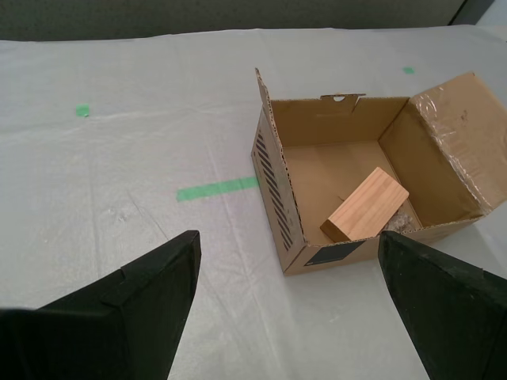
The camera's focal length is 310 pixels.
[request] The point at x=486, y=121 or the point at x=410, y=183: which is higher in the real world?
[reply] point at x=486, y=121
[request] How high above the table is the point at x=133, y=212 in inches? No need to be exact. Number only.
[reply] 0
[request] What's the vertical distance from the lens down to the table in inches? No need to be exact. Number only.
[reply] 15
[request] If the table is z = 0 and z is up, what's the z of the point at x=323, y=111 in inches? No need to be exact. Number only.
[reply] 3
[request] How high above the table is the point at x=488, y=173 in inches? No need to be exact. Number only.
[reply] 5
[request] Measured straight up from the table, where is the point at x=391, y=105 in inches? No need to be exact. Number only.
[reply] 4
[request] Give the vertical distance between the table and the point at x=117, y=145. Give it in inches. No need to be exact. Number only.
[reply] 0
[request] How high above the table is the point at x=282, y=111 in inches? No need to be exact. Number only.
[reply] 3
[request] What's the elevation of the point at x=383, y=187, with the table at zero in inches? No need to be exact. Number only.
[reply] 2
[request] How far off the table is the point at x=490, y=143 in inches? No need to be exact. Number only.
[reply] 6
